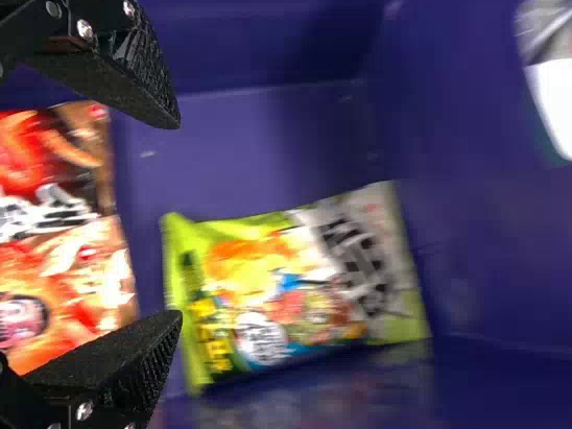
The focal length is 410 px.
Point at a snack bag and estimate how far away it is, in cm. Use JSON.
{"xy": [279, 288], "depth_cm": 36.3}
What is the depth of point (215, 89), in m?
0.438
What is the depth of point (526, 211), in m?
0.272
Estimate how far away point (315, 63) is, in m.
0.438
